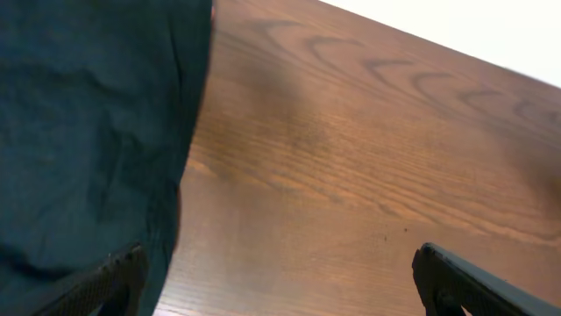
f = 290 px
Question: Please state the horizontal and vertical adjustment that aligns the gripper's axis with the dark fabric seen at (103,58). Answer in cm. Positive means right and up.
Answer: [-19.4, 3.5]

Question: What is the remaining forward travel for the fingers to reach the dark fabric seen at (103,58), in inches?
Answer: 9.9

